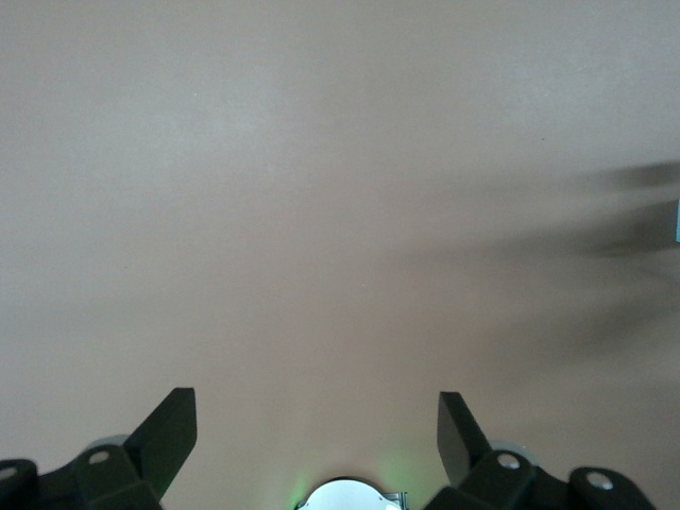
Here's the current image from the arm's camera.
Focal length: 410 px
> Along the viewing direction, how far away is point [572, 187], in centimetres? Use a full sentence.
Point [572, 187] sits 56.4 centimetres from the camera.
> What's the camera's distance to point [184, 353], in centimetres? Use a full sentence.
Point [184, 353] has a depth from the camera of 64.5 centimetres.
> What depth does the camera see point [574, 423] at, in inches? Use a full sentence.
The distance between the lens and point [574, 423] is 25.9 inches.
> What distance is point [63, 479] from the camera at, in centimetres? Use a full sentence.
Point [63, 479] is at a depth of 10.2 centimetres.
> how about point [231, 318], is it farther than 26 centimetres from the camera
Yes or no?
yes
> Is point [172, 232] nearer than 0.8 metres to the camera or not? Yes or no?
yes
